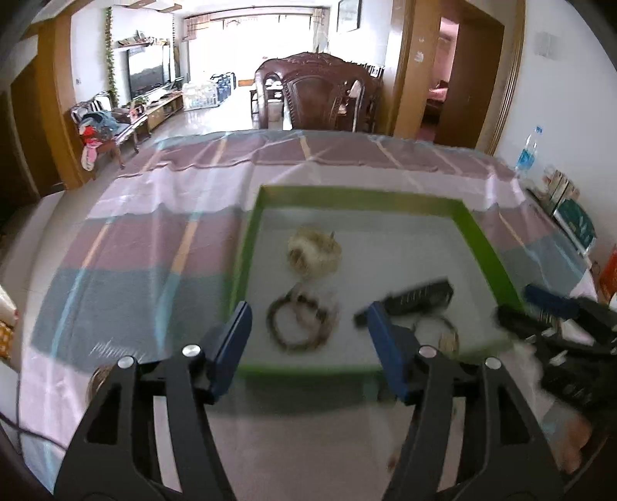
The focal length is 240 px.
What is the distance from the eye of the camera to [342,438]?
150mm

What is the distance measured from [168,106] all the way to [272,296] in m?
4.530

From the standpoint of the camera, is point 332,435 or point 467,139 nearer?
point 332,435

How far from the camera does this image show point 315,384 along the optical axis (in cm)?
18.5

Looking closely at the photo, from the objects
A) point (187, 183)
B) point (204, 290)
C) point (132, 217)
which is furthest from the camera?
point (187, 183)

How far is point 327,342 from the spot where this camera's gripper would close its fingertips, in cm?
10.3

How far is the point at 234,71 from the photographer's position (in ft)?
13.223

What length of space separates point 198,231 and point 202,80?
15.378 feet

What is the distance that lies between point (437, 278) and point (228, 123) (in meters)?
3.459

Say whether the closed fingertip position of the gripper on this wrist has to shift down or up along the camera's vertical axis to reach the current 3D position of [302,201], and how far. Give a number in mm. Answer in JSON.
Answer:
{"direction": "up", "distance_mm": 87}

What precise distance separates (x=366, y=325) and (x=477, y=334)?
144 millimetres

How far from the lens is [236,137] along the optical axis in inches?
21.80

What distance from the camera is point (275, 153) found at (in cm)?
49.2

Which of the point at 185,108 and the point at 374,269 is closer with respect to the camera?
the point at 374,269

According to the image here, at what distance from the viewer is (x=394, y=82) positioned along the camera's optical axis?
1.687 metres

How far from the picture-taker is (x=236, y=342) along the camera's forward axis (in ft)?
0.291

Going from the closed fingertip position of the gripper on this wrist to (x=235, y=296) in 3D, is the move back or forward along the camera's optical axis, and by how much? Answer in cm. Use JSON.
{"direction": "forward", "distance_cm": 3.5}

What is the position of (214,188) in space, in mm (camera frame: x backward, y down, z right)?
(-387, -98, -166)

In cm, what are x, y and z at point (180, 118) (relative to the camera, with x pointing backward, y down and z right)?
(-329.8, -221.9, -226.3)

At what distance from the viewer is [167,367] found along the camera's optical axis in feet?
0.201

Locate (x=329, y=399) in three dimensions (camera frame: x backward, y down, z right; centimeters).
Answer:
(-17.6, 13.7, 1.8)

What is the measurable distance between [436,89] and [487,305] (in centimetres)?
609.1

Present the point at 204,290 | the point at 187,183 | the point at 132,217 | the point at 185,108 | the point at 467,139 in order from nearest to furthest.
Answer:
the point at 204,290 < the point at 132,217 < the point at 187,183 < the point at 467,139 < the point at 185,108

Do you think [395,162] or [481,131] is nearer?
[395,162]

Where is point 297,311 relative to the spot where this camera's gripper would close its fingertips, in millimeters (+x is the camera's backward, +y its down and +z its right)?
(-103, 34, -11)

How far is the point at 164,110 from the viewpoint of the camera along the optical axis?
304.6 cm

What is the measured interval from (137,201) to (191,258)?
0.693 ft
